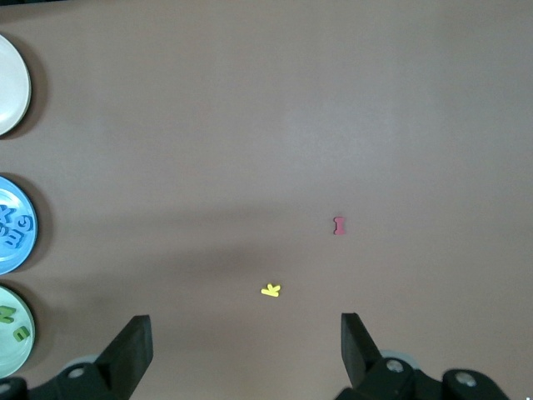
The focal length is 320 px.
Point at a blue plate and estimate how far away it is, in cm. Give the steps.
Location: (17, 212)
Edge pixels: (18, 187), (18, 266)
Apparent size = 266 - 187 = 79 px
True size ≈ 15.0 cm
Distance from the camera = focal length × true size / apparent size = 320 × 15.0 / 79 = 60.8 cm
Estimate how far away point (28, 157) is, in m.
0.613
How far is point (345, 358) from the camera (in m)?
0.142
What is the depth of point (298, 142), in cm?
58.8
